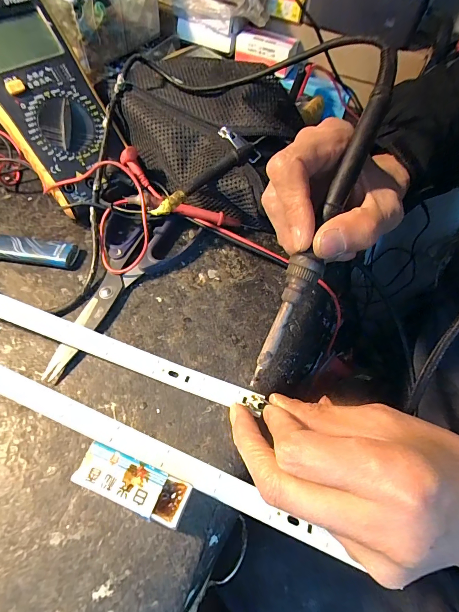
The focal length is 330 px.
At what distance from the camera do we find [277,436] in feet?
0.557

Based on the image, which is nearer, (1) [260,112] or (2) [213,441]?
(2) [213,441]

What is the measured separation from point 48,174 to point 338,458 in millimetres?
293

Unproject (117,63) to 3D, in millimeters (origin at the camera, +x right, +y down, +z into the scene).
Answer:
(-125, -269, 358)

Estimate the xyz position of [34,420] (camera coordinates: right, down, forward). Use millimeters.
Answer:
(-121, 71, 203)

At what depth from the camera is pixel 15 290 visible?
0.837ft

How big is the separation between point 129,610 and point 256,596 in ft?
0.626

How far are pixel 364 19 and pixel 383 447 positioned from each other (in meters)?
0.444

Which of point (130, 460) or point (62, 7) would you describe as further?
point (62, 7)

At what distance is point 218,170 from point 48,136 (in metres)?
0.146

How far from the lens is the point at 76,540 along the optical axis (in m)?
0.172

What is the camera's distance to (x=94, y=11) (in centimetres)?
31.5

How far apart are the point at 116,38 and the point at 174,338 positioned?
339 mm

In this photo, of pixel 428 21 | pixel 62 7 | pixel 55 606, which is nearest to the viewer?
pixel 55 606

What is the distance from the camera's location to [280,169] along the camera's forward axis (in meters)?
0.183

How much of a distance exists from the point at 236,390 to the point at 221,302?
0.072 meters

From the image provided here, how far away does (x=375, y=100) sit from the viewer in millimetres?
188

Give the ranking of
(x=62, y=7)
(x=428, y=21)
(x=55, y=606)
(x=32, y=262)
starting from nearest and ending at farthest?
(x=55, y=606) < (x=32, y=262) < (x=62, y=7) < (x=428, y=21)

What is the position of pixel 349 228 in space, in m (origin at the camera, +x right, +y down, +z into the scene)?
(0.067, -0.043, 0.181)

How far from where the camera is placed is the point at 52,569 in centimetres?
16.5

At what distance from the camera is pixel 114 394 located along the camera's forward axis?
0.712 feet

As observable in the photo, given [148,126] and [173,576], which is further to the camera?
[148,126]

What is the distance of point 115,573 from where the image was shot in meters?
0.167
